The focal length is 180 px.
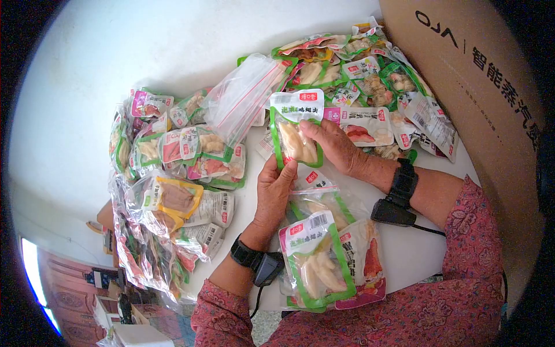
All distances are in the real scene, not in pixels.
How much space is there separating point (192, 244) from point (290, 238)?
22.6 centimetres

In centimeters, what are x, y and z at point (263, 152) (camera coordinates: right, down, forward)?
(-3.6, -4.7, 39.1)

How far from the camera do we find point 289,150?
28.2 centimetres

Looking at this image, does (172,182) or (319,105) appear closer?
(319,105)

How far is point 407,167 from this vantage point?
0.677 ft

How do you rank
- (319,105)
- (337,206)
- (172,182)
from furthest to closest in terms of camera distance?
1. (172,182)
2. (337,206)
3. (319,105)

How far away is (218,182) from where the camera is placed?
38.2cm

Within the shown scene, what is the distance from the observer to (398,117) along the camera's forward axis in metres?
0.268

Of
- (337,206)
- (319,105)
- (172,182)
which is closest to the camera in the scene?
(319,105)

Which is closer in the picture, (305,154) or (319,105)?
(319,105)

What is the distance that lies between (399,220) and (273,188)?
0.204m

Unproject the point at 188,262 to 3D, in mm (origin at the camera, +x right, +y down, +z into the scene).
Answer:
(-233, 225, 365)

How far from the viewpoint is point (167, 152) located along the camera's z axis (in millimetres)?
348

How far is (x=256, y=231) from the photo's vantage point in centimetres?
27.6

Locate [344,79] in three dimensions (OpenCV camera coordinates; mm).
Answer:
(131, -191, 307)

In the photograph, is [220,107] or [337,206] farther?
[220,107]

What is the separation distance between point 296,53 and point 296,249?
1.361 ft

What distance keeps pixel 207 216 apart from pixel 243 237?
101 millimetres

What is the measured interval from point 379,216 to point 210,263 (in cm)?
36.6

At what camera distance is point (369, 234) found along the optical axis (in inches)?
9.07

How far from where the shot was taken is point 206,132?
381 mm

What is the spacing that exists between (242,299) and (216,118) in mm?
379

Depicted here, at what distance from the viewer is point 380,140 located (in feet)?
0.900
